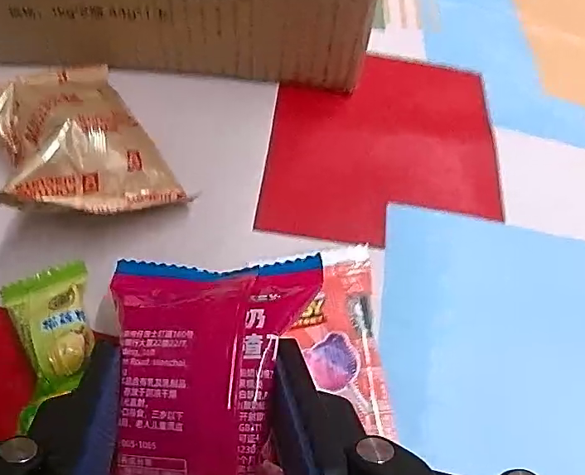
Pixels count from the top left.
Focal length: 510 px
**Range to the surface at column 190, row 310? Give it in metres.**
0.121 m.

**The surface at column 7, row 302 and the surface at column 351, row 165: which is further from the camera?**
The surface at column 351, row 165.

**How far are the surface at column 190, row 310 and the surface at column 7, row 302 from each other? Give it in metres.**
0.075 m.

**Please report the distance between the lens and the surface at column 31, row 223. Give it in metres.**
0.173 m.

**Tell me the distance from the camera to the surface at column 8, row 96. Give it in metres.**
0.159 m.

